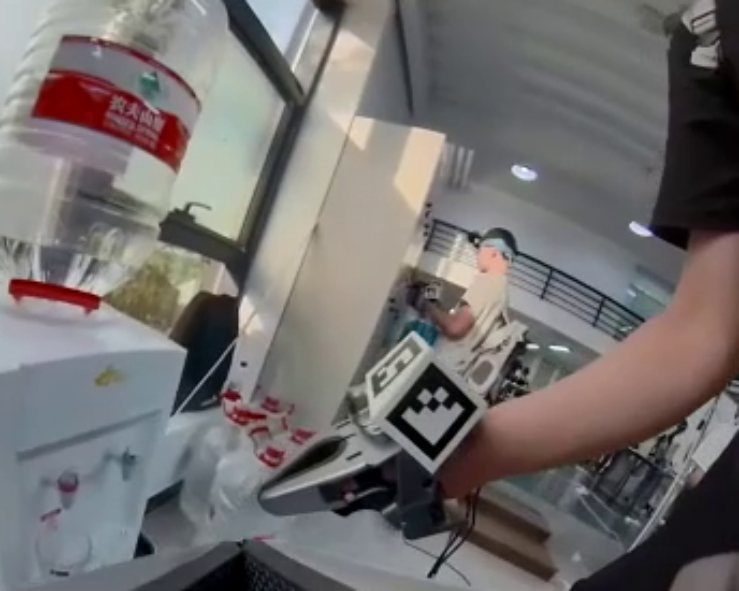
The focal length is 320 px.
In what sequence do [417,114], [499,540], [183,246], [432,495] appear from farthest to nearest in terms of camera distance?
1. [417,114]
2. [499,540]
3. [183,246]
4. [432,495]

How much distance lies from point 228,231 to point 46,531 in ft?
4.545

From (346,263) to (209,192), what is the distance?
662 millimetres

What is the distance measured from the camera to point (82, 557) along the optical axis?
0.272m

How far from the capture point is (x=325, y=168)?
1.571m

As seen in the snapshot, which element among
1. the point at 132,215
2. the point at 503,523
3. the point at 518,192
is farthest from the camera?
the point at 518,192

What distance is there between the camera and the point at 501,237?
1.968 metres

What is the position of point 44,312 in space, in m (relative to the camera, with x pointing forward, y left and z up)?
(0.252, 0.365, 0.002)

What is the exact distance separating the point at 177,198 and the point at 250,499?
3.589 ft

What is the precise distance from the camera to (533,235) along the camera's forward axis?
23.218 ft

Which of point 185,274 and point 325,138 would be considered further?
point 325,138

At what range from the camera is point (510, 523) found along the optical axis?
6.967 ft

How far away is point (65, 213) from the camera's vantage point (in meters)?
0.244

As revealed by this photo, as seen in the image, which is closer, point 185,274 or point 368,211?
point 185,274

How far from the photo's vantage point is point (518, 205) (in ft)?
23.438

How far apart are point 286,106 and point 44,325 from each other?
1628 millimetres

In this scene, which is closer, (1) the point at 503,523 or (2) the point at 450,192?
(1) the point at 503,523

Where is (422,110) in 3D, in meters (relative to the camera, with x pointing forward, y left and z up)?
(2.876, -0.519, 1.581)

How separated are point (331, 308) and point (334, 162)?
0.695 metres

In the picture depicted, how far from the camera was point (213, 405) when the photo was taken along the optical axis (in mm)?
1157

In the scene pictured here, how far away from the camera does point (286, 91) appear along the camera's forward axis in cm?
146.1

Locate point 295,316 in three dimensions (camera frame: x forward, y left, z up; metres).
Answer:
(1.503, 0.338, -0.094)

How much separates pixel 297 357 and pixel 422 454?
131.4 centimetres
